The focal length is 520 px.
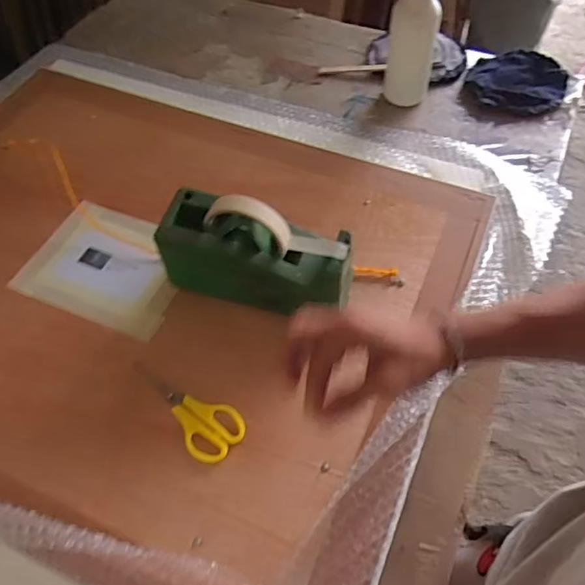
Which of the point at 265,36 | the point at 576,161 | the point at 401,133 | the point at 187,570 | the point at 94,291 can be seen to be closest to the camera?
the point at 187,570

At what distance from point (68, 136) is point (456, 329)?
646mm

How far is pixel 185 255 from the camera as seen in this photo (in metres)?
0.551

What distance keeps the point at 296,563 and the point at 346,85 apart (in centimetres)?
75.2

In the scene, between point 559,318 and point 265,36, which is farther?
point 265,36

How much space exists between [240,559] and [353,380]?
211 mm

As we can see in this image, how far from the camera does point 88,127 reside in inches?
30.52

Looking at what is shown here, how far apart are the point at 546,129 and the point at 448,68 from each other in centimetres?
20.8

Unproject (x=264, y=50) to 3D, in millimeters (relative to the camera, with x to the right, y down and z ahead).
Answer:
(-53, -452, 970)

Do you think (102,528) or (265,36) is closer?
(102,528)

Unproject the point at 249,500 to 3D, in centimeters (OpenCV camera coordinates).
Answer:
(-4.0, 19.4, 48.3)

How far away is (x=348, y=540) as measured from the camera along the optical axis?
1.499 feet

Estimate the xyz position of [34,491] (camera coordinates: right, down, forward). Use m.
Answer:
(-0.242, 0.187, 0.486)

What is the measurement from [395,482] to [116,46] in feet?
2.939

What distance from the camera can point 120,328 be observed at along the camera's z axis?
22.97 inches

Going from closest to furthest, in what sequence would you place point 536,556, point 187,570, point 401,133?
1. point 536,556
2. point 187,570
3. point 401,133

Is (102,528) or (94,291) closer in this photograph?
(102,528)

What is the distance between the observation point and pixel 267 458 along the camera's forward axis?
50.2cm

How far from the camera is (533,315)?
374 mm

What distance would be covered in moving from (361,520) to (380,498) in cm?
2.6

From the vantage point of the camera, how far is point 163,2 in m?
1.025

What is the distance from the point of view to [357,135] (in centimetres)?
81.9

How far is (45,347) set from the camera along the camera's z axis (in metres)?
0.573
